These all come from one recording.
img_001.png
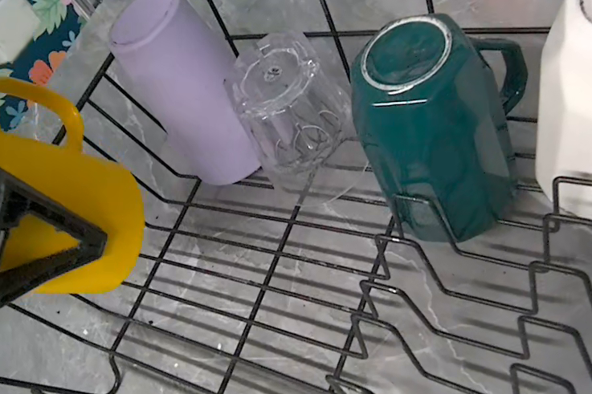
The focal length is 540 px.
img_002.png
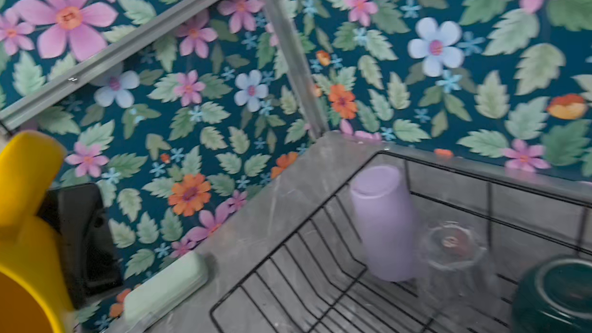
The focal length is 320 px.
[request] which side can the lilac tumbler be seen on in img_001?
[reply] left
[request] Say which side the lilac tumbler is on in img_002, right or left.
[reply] right
